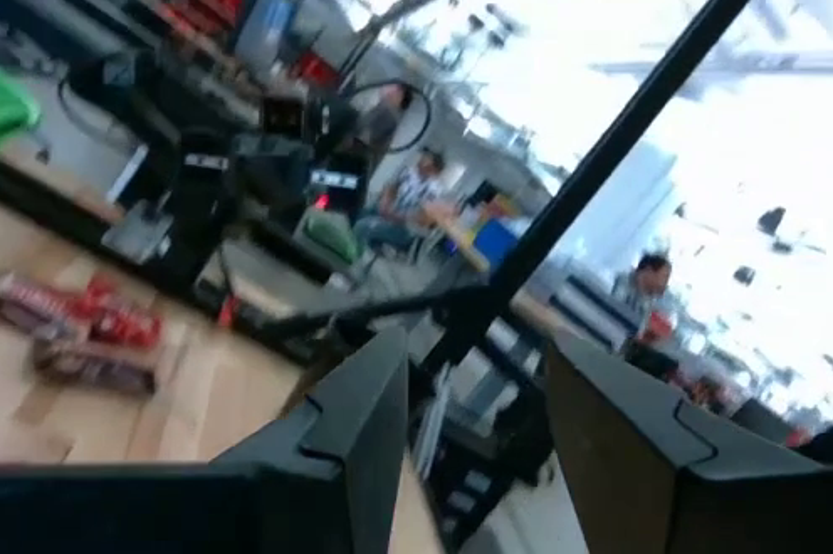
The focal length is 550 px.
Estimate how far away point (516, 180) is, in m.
4.75
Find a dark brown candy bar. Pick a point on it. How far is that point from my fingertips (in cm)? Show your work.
Where the fingertips would meet: pixel (478, 352), depth ~ 11.0 cm
Dark brown candy bar: pixel (93, 363), depth ~ 42.6 cm
Forward = object depth - fingertip depth = 42.6 - 11.0 = 31.6 cm
Right of the fingertips ~ -27.4 cm
Down from the fingertips ~ 6.5 cm
Total distance = sqrt(forward**2 + right**2 + down**2) = sqrt(31.6**2 + (-27.4)**2 + 6.5**2) = 42.3 cm
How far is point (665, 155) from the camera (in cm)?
436.0
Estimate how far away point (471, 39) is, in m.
4.94
